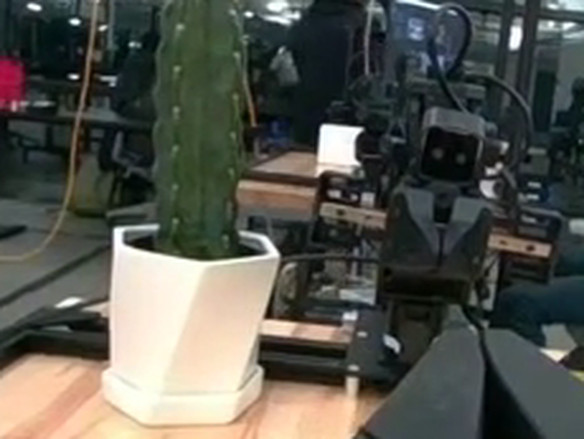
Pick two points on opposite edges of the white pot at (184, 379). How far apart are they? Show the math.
Actual size ≈ 11.9 cm
Edges: (109, 323), (258, 333)
Apparent size = √((258 − 109)² + (333 − 323)²) = 149 px
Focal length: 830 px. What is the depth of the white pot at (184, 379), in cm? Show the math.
Distance from the camera = focal length × actual size ÷ apparent size = 830 × 11.9 ÷ 149 = 66.3 cm
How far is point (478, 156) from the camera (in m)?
0.624
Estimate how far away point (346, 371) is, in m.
0.766
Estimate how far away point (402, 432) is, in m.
0.074
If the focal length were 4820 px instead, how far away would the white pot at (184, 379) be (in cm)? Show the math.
Distance from the camera = focal length × actual size ÷ apparent size = 4820 × 11.9 ÷ 149 = 385.0 cm
